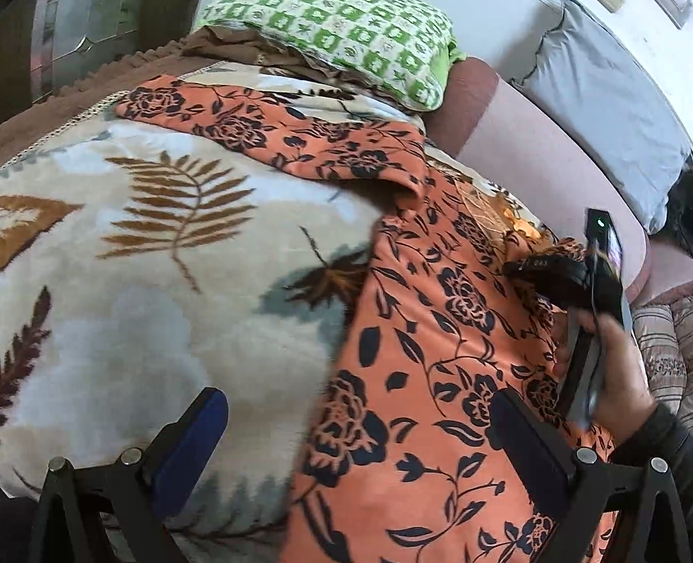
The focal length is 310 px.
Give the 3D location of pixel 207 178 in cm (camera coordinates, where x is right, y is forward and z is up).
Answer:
(-12.6, 24.7, 9.4)

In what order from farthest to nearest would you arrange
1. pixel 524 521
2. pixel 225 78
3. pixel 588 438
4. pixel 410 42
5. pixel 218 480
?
pixel 410 42 → pixel 225 78 → pixel 588 438 → pixel 524 521 → pixel 218 480

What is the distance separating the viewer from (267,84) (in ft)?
1.279

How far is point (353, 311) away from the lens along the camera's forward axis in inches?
9.06

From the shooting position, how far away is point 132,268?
0.163m

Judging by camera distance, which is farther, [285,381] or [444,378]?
[444,378]

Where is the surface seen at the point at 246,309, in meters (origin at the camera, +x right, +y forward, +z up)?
(-0.063, 0.186, -0.017)

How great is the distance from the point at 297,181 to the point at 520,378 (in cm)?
29.8

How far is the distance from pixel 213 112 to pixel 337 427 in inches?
13.82

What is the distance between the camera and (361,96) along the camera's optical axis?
45.2cm

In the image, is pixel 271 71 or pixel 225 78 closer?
pixel 225 78

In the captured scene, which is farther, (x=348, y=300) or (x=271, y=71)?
(x=271, y=71)

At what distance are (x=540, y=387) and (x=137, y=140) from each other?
0.498 meters

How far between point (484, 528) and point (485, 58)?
3.193 feet

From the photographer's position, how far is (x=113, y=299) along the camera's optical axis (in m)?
0.146

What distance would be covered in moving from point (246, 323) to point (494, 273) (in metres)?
0.300

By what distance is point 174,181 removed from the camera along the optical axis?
0.229 meters

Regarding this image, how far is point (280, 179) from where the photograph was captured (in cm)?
28.5

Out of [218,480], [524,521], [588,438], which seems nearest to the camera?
[218,480]

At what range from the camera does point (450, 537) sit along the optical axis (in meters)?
0.142

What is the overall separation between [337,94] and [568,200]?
1.802ft

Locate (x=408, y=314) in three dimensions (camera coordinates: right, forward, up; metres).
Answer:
(0.050, 0.242, -0.026)

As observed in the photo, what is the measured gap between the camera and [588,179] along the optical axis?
542mm
